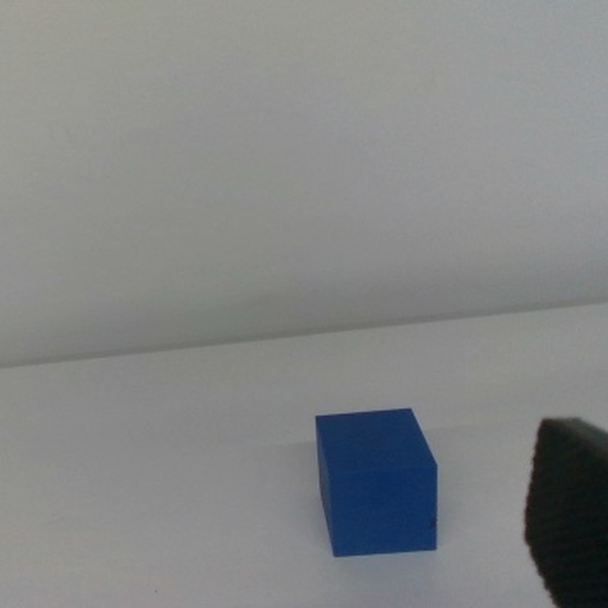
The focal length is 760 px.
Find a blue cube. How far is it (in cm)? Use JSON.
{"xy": [375, 458], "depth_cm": 35.9}
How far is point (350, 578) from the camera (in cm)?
36.4
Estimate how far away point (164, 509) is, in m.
0.423
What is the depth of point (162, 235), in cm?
61.1
